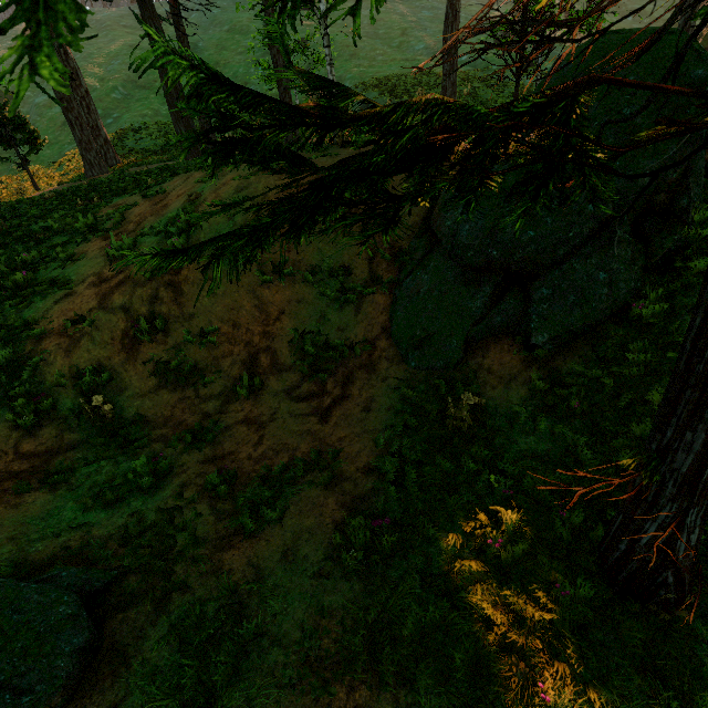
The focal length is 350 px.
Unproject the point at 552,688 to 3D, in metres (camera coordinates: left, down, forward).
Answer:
(-1.52, 2.56, 2.71)

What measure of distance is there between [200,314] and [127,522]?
4.26 metres

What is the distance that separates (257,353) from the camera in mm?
7496

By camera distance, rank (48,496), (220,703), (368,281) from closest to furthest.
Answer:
(220,703) < (48,496) < (368,281)

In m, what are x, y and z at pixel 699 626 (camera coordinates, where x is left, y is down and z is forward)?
(-2.91, 2.30, 2.98)

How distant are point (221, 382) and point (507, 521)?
5.70 metres

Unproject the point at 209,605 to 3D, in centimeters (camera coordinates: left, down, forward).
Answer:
(148, 257, 362)

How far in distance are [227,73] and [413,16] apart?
25414 millimetres

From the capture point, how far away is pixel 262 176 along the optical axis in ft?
28.3

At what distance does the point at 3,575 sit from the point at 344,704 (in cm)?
384

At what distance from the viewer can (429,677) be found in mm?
2912

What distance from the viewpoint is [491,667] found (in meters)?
2.88

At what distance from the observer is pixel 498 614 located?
3.21 m

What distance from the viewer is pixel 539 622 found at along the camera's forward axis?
10.4 feet

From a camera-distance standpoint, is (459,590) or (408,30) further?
(408,30)

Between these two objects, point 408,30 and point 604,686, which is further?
point 408,30

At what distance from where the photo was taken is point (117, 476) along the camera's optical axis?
5441 mm

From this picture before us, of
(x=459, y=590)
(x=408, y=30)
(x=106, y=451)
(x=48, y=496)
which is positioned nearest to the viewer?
(x=459, y=590)

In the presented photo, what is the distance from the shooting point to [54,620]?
321 centimetres

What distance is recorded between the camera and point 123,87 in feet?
117

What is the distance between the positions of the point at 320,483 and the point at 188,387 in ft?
12.9

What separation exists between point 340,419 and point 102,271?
677 centimetres
